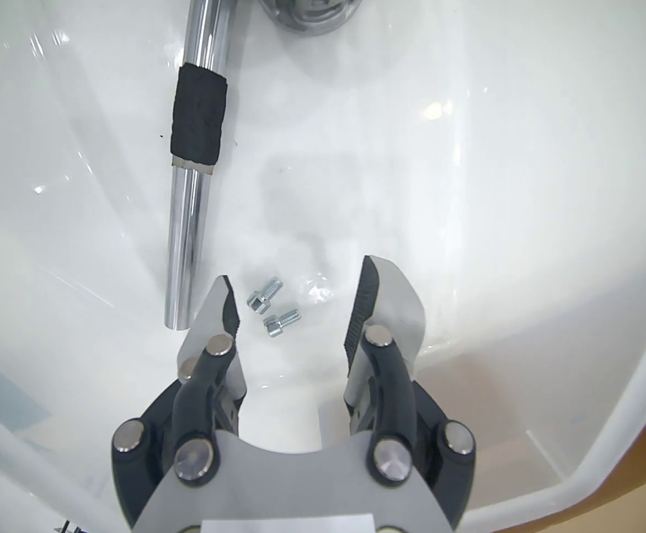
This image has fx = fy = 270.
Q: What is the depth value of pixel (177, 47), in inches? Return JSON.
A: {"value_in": 3.9}
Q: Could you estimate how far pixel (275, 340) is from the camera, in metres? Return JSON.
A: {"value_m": 0.179}
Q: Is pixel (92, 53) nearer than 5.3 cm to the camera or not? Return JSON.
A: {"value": false}
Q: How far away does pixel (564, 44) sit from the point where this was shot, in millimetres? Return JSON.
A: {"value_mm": 117}
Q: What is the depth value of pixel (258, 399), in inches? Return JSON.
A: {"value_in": 7.8}
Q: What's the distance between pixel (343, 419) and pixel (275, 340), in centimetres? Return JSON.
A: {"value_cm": 6.9}
